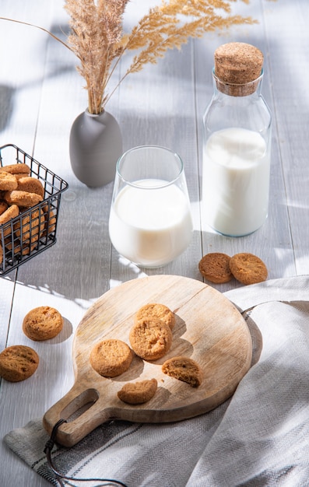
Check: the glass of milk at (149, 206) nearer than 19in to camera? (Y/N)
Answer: N
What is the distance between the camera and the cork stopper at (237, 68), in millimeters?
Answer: 1108mm
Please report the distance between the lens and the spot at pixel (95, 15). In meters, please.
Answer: 1.106m
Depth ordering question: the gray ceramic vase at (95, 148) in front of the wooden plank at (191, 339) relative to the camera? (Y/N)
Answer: N
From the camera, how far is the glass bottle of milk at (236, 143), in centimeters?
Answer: 119.0cm
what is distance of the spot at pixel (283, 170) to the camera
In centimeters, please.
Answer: 132.8cm
